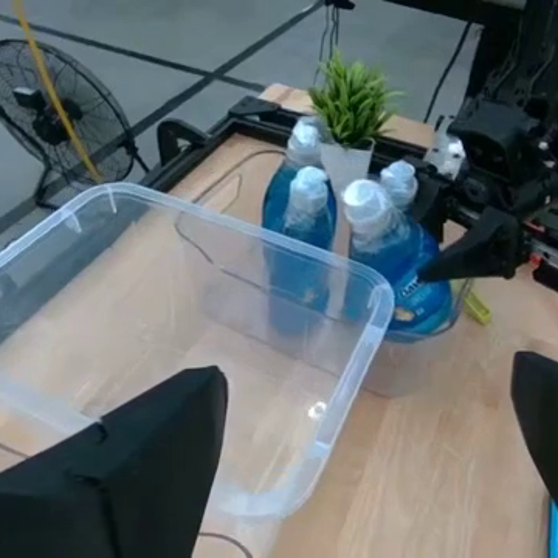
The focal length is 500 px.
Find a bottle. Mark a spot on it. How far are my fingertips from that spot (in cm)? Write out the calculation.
Where the fingertips would meet: pixel (365, 371), depth ≈ 11.0 cm
Bottle: pixel (392, 245), depth ≈ 39.4 cm
Ahead = object depth − fingertip depth = 39.4 − 11.0 = 28.4 cm
Right of the fingertips ≈ 4.8 cm
Down from the fingertips ≈ -4.9 cm
Straight-line distance = √(ahead² + right² + down²) = √(28.4² + 4.8² + (-4.9)²) = 29.2 cm
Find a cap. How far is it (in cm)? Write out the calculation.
Position in the image: (368, 203)
Opposite edges: (368, 180), (368, 234)
Size in pixels = 234 − 180 = 54 px
Physical size ≈ 4.0 cm
Distance from the camera = focal length × physical size ÷ size in pixels = 500 × 4.0 ÷ 54 = 37.0 cm
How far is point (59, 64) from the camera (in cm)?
151.7
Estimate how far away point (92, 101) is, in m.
1.617
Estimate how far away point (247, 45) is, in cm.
316.5
